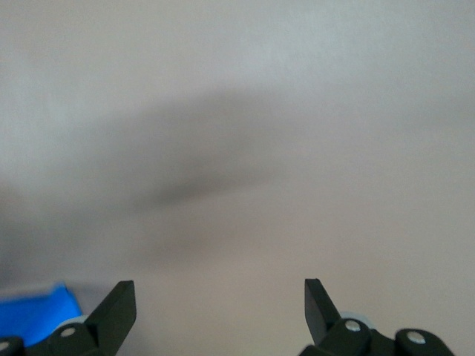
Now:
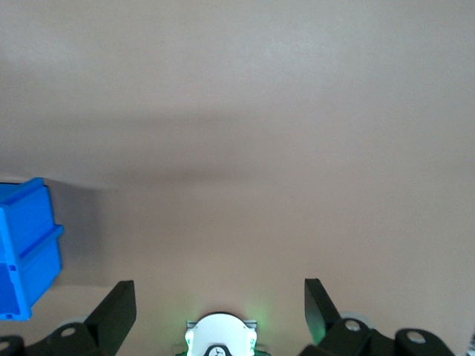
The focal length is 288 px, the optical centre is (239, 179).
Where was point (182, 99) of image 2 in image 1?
[199, 175]
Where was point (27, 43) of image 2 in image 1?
[18, 152]
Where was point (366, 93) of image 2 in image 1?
[429, 122]
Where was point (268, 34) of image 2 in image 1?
[287, 79]
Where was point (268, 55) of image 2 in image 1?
[292, 104]
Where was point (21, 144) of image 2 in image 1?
[37, 255]
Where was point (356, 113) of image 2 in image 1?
[420, 148]
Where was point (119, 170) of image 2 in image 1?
[145, 264]
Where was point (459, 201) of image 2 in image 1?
out of view
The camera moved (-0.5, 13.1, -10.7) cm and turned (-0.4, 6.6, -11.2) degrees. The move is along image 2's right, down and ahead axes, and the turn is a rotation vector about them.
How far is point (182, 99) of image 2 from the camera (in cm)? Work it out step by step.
Match in image 1: (199, 175)
Lens distortion: small
Without the rotation = (199, 175) rotated by (0.4, -6.6, 11.2) degrees = (166, 162)
Parallax in y = 162 - 99 = 63 px
Pixels from centre = 162 - 179 = -17 px
Depth = (focal length · move down - pixels from centre · move ahead) / parallax = (288 · 13.1 - (-17) · (-10.7)) / 63 = (3772.8 - 181.9) / 63 = 3590.9 / 63 = 57.0 cm
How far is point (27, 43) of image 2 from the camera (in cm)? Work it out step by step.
Match in image 1: (18, 152)
Lens distortion: small
Without the rotation = (18, 152) rotated by (0.4, -6.6, 11.2) degrees = (-29, 97)
Parallax in x = -29 - 27 = -56 px
Pixels from centre = -29 - 239 = -268 px
Depth = (focal length · move right - pixels from centre · move ahead) / parallax = (288 · (-0.5) - (-268) · (-10.7)) / (-56) = (-144 - 2867.6) / (-56) = -3011.6 / (-56) = 53.8 cm
